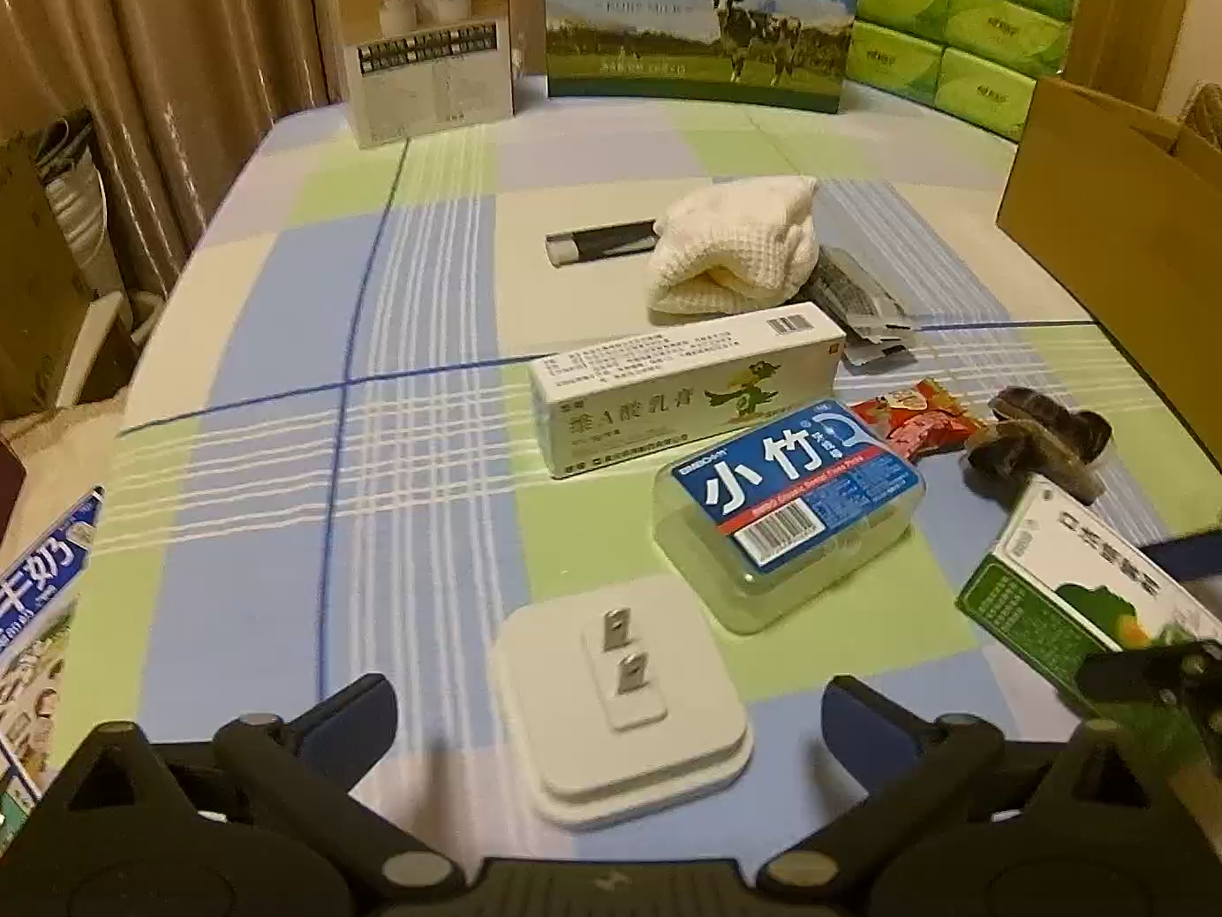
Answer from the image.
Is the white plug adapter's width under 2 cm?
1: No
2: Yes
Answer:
1
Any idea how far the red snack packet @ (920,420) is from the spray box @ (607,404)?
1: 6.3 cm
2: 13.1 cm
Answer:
2
